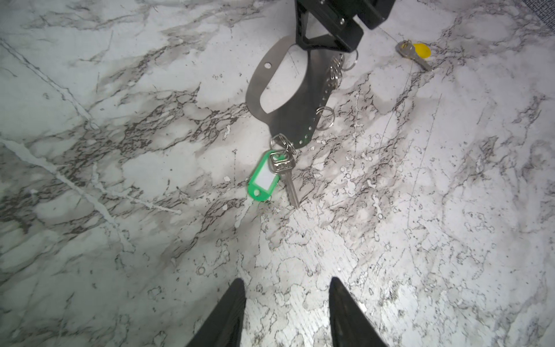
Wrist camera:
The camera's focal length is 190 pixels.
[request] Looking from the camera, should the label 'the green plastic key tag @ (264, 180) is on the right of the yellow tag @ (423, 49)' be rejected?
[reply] Yes.
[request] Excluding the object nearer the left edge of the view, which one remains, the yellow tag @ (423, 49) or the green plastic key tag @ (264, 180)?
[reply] The yellow tag.
